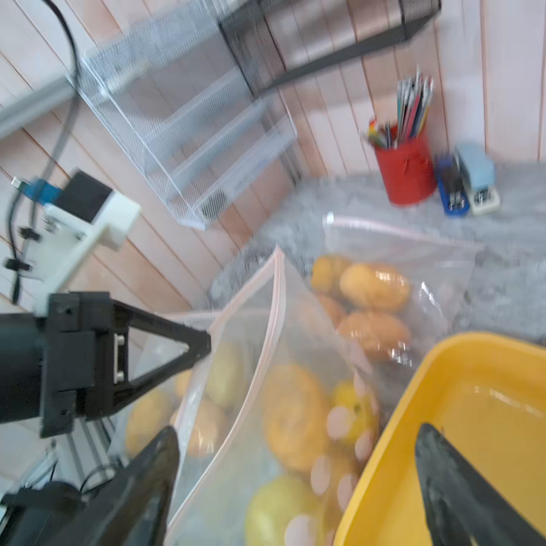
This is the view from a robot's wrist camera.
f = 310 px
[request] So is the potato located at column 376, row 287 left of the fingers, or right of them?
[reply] right
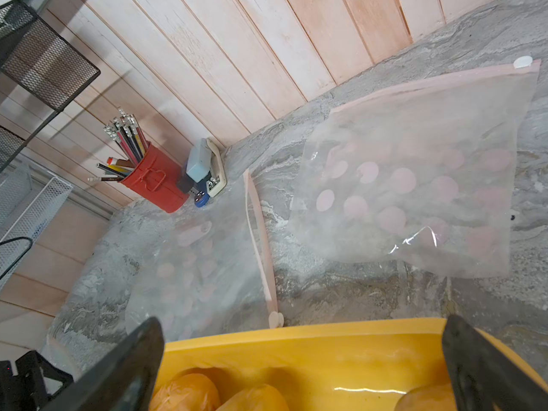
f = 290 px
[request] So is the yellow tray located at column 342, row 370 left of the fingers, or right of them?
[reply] right
